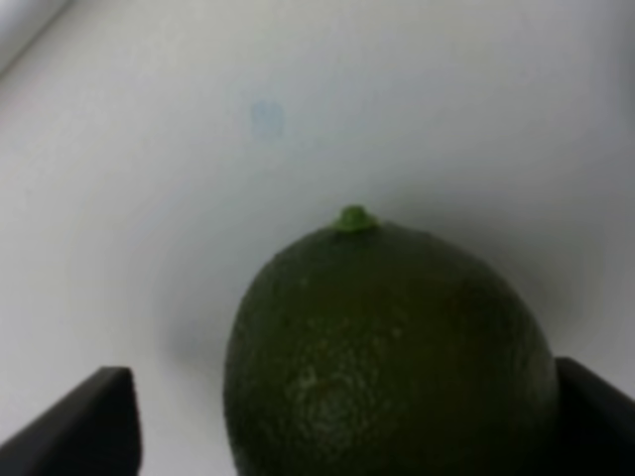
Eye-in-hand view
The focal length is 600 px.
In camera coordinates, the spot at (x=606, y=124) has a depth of 13 centimeters.
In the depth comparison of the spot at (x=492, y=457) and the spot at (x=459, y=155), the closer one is the spot at (x=492, y=457).
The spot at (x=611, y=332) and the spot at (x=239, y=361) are 10 centimeters apart.
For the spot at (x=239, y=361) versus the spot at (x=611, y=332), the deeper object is the spot at (x=611, y=332).
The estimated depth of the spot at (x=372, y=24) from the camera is 12 centimeters.
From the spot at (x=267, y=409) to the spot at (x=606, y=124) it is 10 centimeters.
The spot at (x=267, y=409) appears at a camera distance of 10 centimeters.
